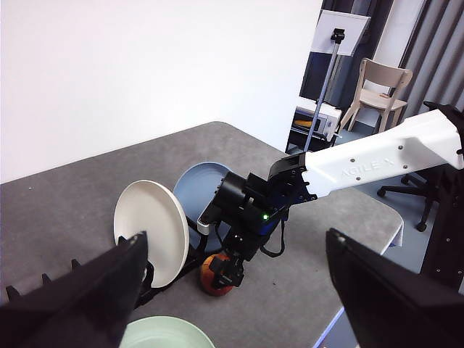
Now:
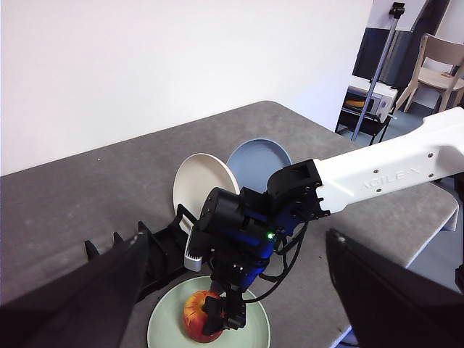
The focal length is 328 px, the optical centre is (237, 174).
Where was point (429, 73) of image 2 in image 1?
[369, 94]
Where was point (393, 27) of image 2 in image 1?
[335, 51]
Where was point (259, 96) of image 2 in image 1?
[209, 117]
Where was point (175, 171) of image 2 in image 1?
[116, 199]
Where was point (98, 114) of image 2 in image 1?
[29, 139]
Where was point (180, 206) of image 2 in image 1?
[121, 238]
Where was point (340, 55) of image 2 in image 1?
[287, 77]
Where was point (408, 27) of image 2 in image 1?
[348, 51]
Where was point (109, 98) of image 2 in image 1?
[42, 121]
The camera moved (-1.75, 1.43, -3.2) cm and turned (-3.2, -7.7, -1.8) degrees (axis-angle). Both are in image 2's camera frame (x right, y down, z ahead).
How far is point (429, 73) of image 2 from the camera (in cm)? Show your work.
Match in image 1: (369, 94)
Lens distortion: small
Corrected for the turn = (369, 94) rotated by (3.2, 7.7, 1.8) degrees = (429, 73)
Shift in x = 429 - 429 = 0 px, too small to triangulate
Depth: about 266.0 cm
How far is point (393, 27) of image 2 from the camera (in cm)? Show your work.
Match in image 1: (335, 51)
Lens distortion: small
Corrected for the turn = (335, 51) rotated by (3.2, 7.7, 1.8) degrees = (393, 27)
Shift in x = 393 - 393 = 0 px, too small to triangulate
Depth: about 159.1 cm
